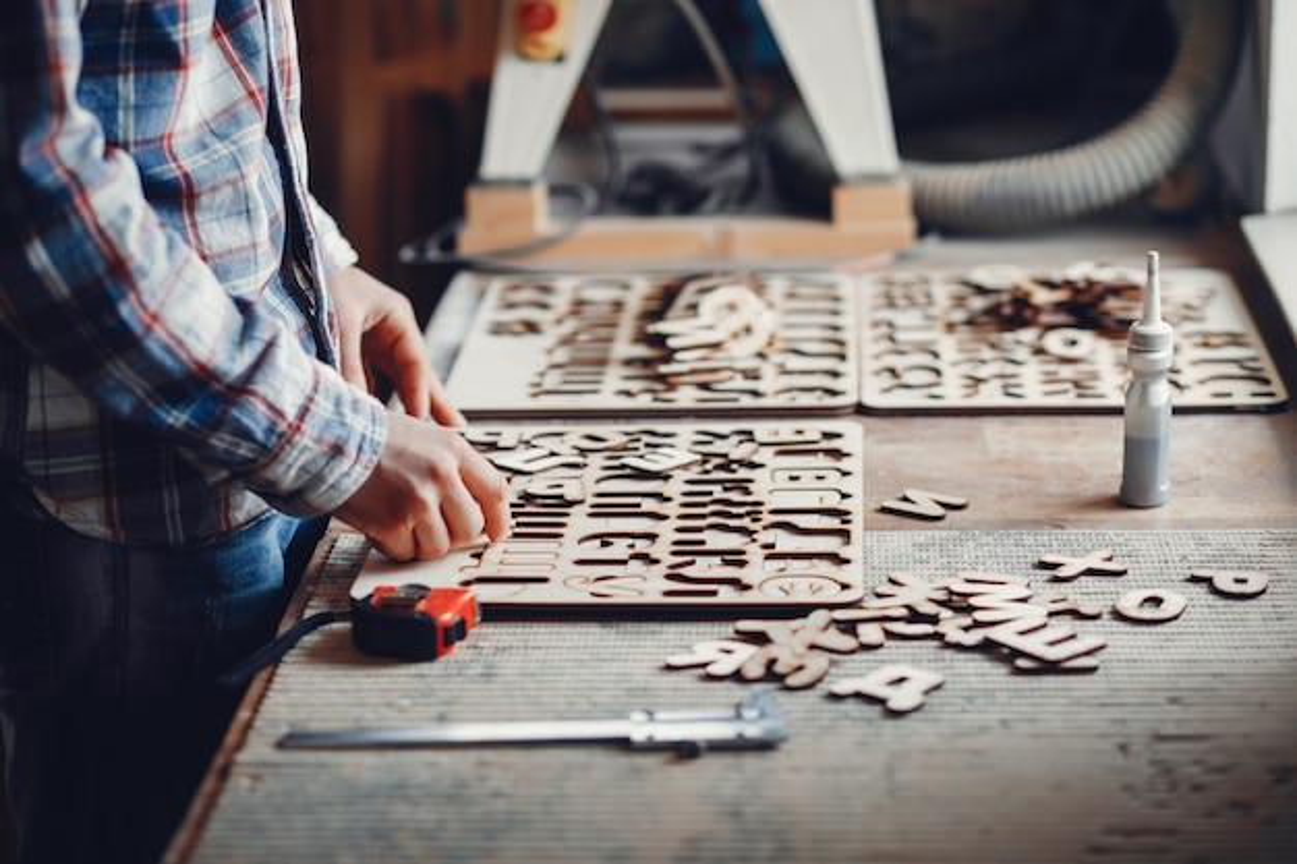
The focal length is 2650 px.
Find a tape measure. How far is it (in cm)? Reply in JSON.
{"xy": [382, 626], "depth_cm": 140.7}
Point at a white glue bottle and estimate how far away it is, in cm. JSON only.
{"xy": [1148, 402], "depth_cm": 155.2}
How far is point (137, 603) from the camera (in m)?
1.484
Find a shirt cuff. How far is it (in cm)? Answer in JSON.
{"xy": [326, 448], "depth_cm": 138.7}
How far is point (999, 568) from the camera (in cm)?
150.0
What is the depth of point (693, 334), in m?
1.903
